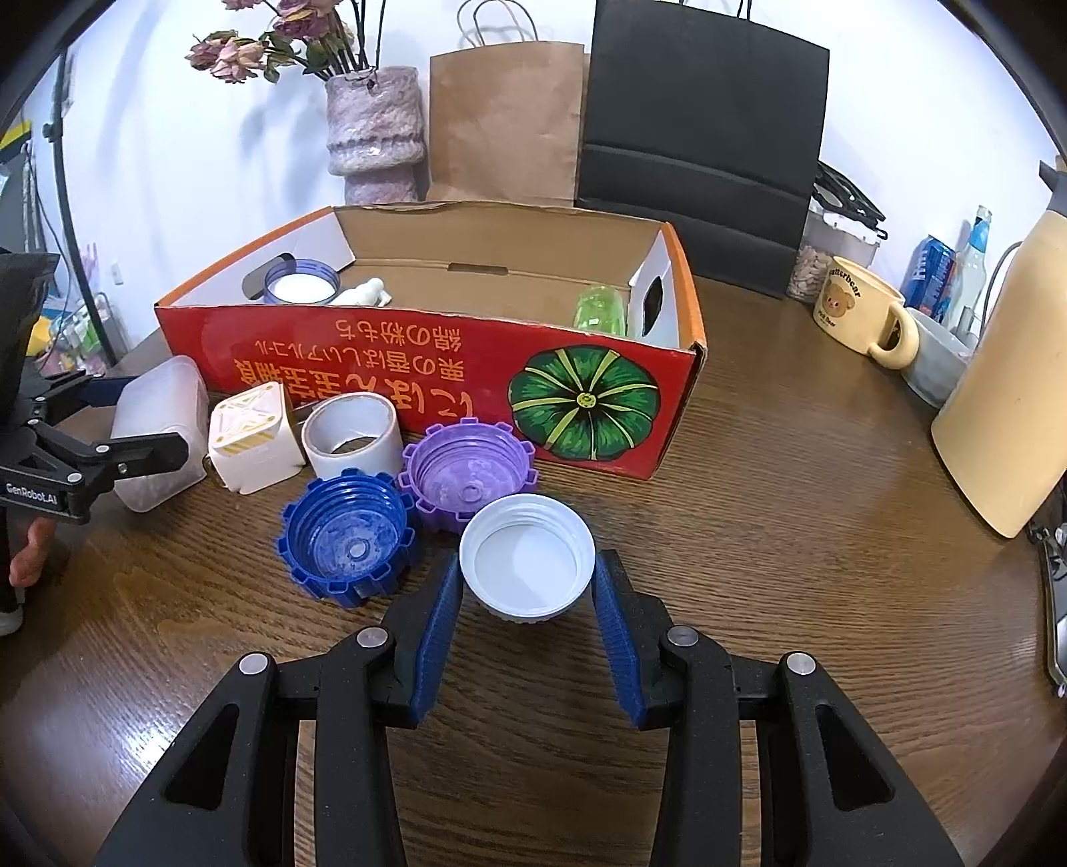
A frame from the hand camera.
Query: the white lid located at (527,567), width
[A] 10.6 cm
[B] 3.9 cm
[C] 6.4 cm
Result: B
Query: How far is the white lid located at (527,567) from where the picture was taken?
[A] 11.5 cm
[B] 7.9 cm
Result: A
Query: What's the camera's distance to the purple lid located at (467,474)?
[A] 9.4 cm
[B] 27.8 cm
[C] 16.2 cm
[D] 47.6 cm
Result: C
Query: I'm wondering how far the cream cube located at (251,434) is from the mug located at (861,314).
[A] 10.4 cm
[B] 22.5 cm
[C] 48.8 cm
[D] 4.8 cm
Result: C
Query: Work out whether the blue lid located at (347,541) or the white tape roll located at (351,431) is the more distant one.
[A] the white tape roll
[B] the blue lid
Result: A
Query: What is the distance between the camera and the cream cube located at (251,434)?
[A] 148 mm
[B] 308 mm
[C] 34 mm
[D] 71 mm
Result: A
